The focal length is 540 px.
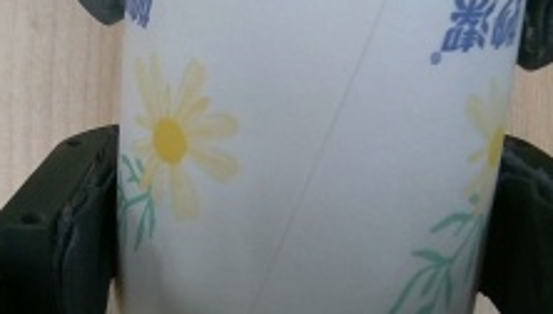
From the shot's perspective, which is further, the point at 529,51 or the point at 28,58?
the point at 28,58

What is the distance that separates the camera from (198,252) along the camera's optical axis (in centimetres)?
6.6

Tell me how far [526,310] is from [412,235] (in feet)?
0.093

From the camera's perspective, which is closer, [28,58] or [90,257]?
[90,257]

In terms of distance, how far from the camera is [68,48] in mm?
182

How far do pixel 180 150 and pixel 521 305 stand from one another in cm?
5.5

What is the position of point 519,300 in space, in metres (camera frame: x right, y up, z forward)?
(0.035, -0.021, 0.082)

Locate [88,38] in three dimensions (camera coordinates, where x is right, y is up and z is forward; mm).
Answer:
(-66, 41, 184)

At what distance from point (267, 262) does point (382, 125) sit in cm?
2.1

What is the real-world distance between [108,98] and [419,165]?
0.144m

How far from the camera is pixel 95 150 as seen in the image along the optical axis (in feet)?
0.283

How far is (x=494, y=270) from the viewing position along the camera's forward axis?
0.088 meters

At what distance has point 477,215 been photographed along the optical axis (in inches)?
2.82

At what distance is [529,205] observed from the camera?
7.8 centimetres

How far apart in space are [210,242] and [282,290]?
1.0cm

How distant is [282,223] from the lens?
0.204 feet

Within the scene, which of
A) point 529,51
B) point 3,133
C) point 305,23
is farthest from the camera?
point 3,133

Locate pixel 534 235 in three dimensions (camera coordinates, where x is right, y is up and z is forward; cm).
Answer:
(3.5, -1.1, 7.7)

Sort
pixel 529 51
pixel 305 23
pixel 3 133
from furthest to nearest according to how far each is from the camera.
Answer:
pixel 3 133, pixel 529 51, pixel 305 23

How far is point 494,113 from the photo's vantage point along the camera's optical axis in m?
0.067

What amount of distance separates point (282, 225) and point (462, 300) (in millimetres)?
31

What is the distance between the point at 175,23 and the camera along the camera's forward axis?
0.197 feet
